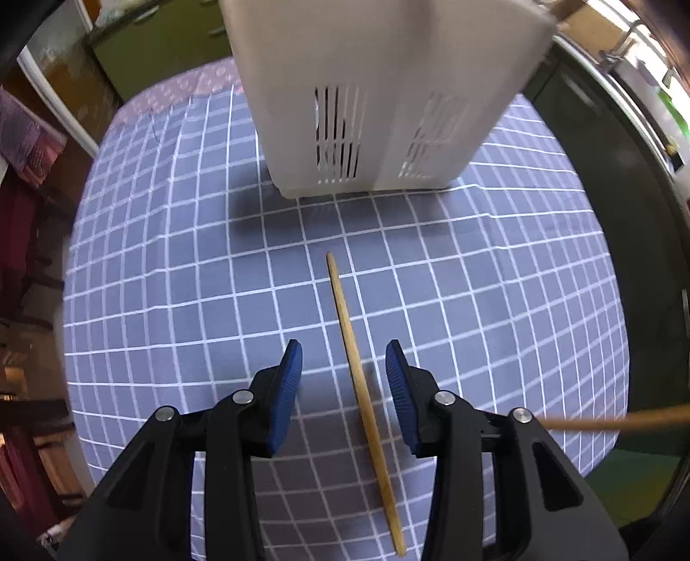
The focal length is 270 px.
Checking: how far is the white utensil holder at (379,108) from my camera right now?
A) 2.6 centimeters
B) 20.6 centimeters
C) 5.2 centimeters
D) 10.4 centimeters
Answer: D
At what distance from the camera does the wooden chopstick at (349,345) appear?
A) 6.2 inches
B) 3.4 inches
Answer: A
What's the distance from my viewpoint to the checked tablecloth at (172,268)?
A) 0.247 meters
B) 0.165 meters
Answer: B
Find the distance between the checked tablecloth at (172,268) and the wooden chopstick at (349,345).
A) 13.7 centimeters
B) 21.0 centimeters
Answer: A
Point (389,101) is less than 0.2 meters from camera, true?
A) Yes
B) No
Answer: A
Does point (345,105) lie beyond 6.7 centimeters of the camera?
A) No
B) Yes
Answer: B
